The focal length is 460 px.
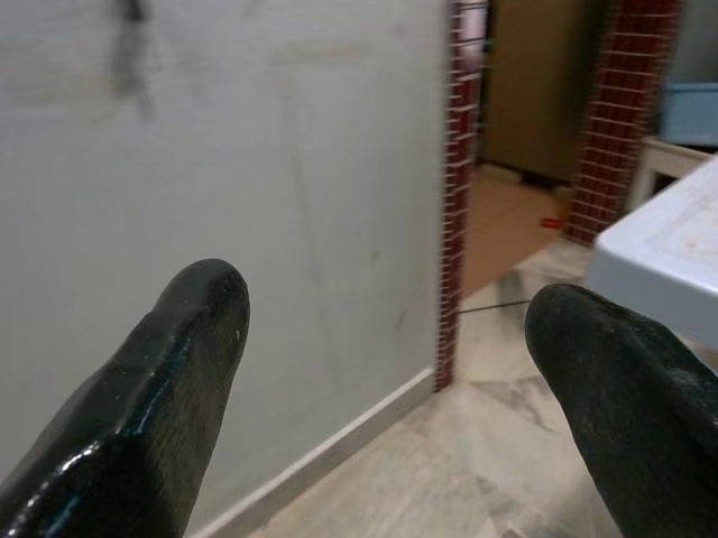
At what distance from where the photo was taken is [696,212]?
36.3cm

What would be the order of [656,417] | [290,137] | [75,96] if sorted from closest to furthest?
1. [656,417]
2. [75,96]
3. [290,137]

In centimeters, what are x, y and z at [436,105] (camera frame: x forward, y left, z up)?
(80.6, -13.0, 29.2)

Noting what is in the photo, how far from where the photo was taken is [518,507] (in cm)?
89.1

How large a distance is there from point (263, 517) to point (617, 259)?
0.825 metres

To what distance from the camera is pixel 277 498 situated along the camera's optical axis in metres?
0.883

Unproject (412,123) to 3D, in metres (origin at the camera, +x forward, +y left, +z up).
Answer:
(0.789, -0.084, 0.254)

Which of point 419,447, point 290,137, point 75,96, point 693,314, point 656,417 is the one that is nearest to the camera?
point 656,417

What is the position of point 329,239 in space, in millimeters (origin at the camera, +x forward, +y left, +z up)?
(757, 57, 51)

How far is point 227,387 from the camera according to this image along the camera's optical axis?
9.0cm

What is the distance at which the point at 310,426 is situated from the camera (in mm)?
884

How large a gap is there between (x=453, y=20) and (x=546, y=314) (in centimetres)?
76.6

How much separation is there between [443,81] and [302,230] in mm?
364

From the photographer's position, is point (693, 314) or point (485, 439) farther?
point (485, 439)

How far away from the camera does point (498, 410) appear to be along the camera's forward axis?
107.7 centimetres

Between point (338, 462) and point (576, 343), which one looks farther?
point (338, 462)

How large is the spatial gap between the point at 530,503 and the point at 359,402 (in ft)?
1.273

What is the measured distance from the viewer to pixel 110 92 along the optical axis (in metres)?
0.466

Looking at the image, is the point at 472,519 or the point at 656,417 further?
the point at 472,519

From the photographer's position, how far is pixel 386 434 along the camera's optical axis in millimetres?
1043

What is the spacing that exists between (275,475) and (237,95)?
685 mm

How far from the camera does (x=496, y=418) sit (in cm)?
106.0

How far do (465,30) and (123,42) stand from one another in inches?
20.64
